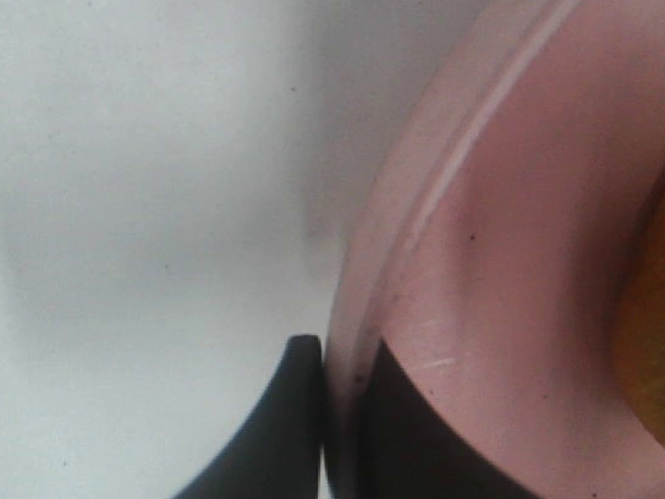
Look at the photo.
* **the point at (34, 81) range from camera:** 12 centimetres
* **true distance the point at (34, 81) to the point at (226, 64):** 4 centimetres
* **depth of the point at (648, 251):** 14 centimetres
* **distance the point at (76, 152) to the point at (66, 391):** 6 centimetres
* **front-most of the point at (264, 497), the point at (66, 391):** the point at (264, 497)
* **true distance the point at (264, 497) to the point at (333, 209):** 8 centimetres
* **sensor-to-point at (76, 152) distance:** 12 centimetres
